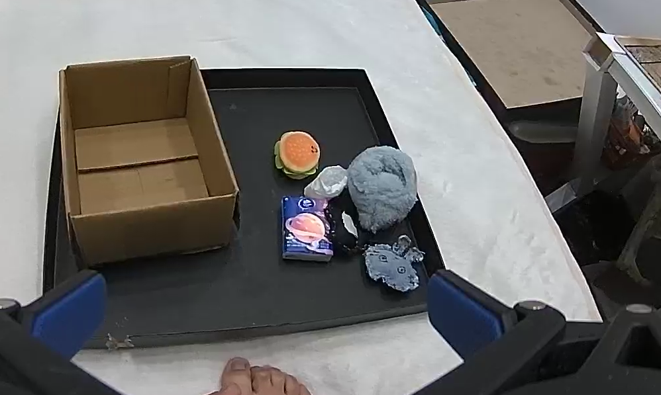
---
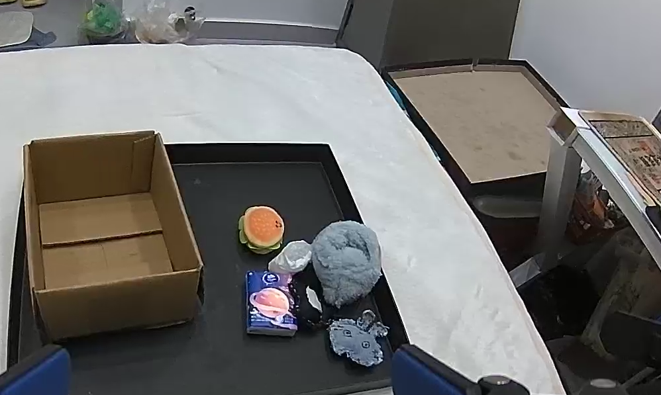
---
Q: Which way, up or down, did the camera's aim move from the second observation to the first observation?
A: down
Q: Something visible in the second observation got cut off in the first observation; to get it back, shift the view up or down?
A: up
